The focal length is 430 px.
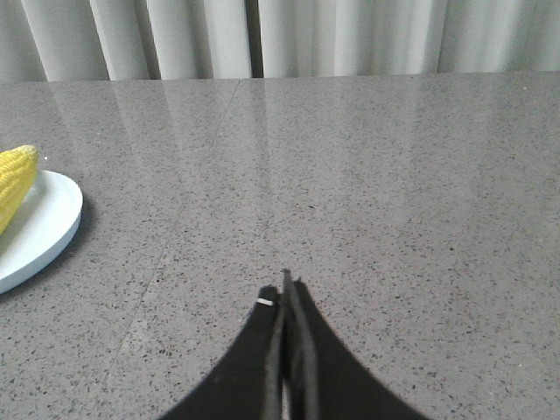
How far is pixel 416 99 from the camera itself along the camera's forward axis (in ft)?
1.977

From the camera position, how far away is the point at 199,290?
12.72 inches

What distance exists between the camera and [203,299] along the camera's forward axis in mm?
316

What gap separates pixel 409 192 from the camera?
41.6 cm

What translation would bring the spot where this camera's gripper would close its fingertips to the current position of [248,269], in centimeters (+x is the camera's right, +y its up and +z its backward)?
(-2.5, -2.3, -22.3)

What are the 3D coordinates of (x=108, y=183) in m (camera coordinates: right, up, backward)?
(-0.179, 0.017, -0.457)

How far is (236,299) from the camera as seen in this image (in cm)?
31.4

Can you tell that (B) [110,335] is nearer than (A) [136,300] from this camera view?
Yes

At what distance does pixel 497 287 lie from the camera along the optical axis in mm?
312

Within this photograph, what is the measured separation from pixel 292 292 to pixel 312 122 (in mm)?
469

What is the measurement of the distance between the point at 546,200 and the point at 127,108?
0.533 meters

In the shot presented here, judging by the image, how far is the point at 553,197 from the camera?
397mm

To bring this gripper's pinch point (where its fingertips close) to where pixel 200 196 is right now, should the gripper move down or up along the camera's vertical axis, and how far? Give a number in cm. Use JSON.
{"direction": "up", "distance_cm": 3.5}

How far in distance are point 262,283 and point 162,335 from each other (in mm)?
80

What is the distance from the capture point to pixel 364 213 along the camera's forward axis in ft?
1.286

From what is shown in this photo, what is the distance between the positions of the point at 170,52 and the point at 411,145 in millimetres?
427

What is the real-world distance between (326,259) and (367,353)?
0.291 feet

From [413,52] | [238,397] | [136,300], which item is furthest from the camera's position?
[413,52]

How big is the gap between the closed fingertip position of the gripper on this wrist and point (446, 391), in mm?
181

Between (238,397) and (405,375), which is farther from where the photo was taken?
(405,375)

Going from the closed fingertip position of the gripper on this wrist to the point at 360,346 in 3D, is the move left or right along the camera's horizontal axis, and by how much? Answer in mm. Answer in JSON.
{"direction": "right", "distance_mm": 51}

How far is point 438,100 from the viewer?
0.596 metres

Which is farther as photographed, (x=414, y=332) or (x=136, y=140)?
(x=136, y=140)

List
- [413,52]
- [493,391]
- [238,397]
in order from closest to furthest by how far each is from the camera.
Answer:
1. [238,397]
2. [493,391]
3. [413,52]

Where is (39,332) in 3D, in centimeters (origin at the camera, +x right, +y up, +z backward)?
(-16.3, -9.1, -29.9)

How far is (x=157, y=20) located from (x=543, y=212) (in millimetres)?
589

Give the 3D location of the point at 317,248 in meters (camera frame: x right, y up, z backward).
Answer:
(0.033, -0.040, -0.356)
